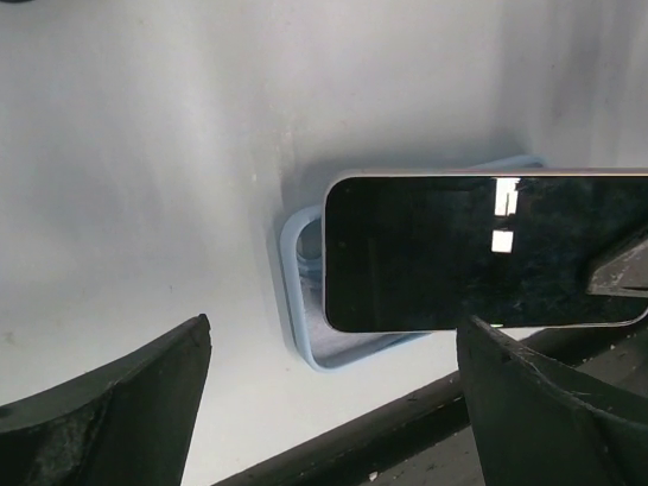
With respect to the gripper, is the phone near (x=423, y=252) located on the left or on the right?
Right.

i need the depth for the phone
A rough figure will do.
Around 182 mm.

